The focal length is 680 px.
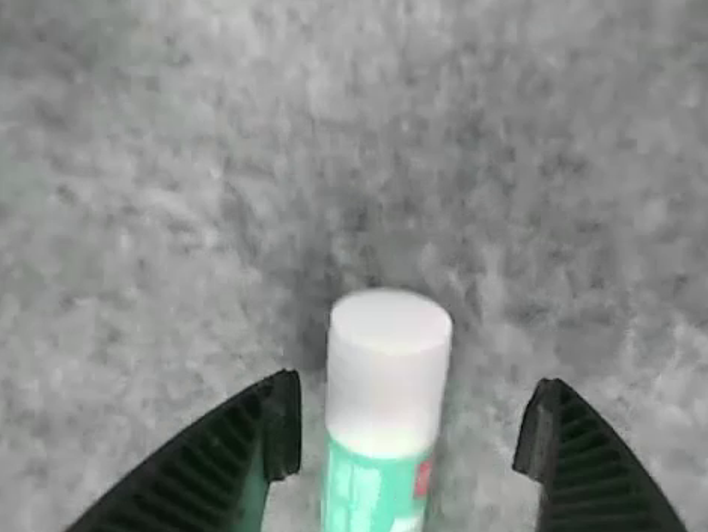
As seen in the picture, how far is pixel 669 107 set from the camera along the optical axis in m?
0.111

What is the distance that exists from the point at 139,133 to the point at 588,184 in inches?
2.98

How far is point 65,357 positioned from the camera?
0.128 meters

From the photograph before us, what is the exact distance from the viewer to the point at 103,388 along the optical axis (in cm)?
13.0

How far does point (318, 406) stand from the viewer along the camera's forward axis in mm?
132

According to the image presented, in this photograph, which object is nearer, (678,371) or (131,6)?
(131,6)

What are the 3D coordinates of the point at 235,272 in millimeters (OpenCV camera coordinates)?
(-21, 1, 122)

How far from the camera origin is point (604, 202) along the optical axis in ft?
0.383

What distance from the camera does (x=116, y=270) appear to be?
0.121 meters

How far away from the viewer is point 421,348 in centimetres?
10.6

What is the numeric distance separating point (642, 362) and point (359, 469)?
57 millimetres

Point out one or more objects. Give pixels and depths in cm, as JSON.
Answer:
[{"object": "glue stick", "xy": [384, 374], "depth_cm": 10.6}, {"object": "grey carpet", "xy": [619, 104], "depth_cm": 11.1}]

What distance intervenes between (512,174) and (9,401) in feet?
0.339

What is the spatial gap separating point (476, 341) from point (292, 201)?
0.141 feet

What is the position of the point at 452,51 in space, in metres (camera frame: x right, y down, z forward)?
(0.016, -0.034, 0.109)

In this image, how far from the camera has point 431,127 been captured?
0.369 feet
